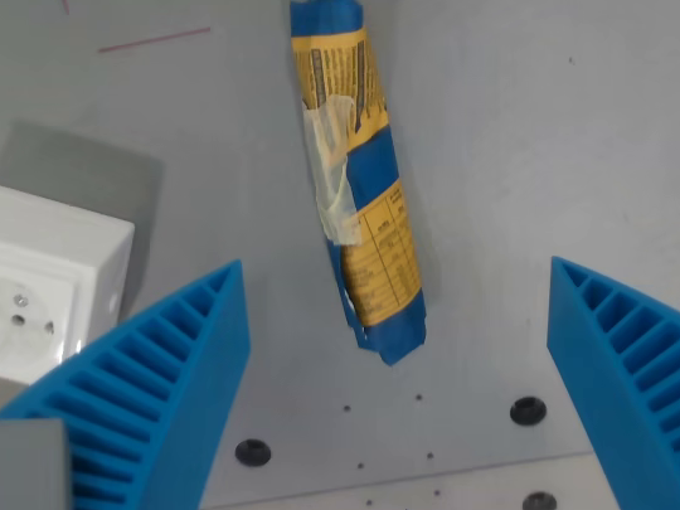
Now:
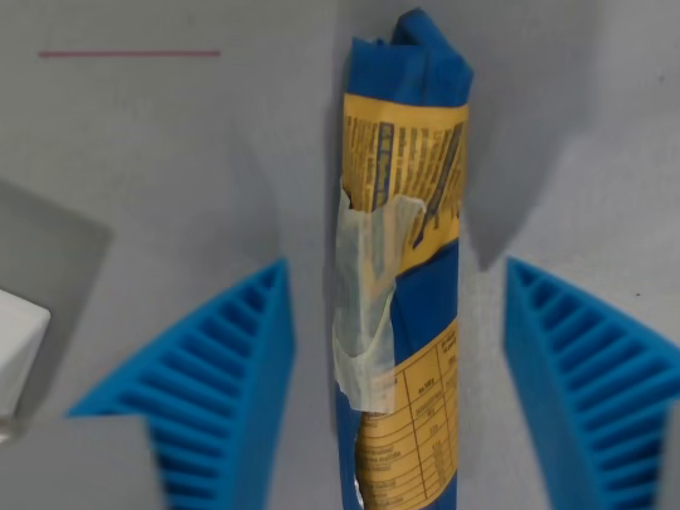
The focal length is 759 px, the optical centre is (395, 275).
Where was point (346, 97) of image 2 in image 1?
[292, 40]
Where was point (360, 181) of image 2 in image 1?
[308, 91]
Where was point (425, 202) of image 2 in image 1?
[353, 98]
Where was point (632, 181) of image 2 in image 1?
[499, 65]
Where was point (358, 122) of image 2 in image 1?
[300, 54]
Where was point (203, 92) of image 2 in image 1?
[204, 56]
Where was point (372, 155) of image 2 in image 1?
[311, 72]
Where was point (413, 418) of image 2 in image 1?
[378, 248]
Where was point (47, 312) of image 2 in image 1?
[132, 225]
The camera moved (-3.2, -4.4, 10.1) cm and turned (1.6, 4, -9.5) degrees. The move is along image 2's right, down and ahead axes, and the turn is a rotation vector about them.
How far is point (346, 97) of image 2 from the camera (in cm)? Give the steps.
Match in image 1: (292, 40)
Lens distortion: small
Corrected for the turn = (292, 40) rotated by (-1.6, -4, 9.5) degrees = (278, 43)
Disparity in x = 278 - 346 = -68 px
Pixels from centre = 278 - 395 = -117 px
Depth = (focal length · move right - pixels from centre · move ahead) / disparity = (759 · (-3.2) - (-117) · 10.1) / (-68) = (-2428.8 - (-1181.7)) / (-68) = -1247.1 / (-68) = 18.3 cm
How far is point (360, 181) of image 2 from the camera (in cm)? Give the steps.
Match in image 1: (308, 91)
Lens distortion: small
Corrected for the turn = (308, 91) rotated by (-1.6, -4, 9.5) degrees = (285, 95)
Disparity in y = 95 - 181 = -86 px
Pixels from centre = 95 - 275 = -180 px
Depth = (focal length · move down - pixels from centre · move ahead) / disparity = (759 · (-4.4) - (-180) · 10.1) / (-86) = (-3339.6 - (-1818)) / (-86) = -1521.6 / (-86) = 17.7 cm
